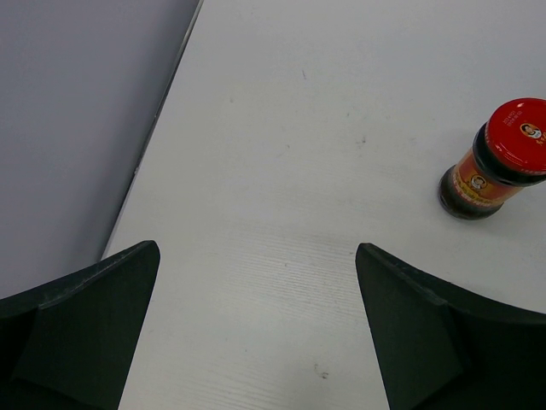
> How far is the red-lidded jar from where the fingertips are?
0.222 metres.
